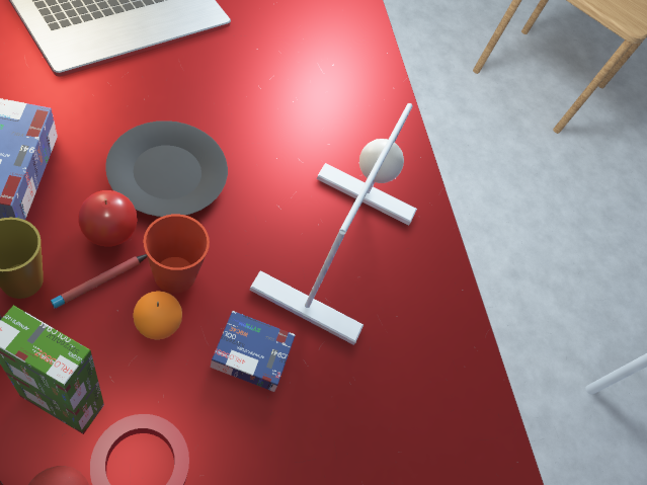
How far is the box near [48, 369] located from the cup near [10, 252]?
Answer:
10.7 inches
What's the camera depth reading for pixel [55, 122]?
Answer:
36.3 inches
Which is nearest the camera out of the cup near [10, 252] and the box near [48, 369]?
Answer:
The box
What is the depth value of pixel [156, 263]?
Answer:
29.2 inches
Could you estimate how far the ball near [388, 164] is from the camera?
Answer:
30.7 inches
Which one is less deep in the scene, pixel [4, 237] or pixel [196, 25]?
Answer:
Pixel [4, 237]
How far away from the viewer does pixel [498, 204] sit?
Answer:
84.0 inches
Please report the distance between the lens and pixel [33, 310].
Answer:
30.2 inches
